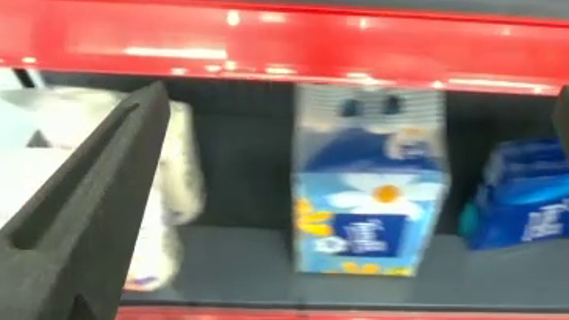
(1) Locate the blue-and-white box with one point.
Solution: column 368, row 197
